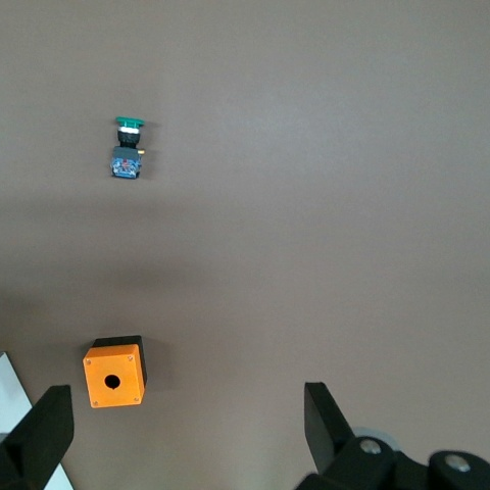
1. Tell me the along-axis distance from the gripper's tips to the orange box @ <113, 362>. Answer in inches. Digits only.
14.6
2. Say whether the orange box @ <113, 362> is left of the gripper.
yes
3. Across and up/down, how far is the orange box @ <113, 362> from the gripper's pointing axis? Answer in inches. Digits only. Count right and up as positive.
(-5.0, -5.7)
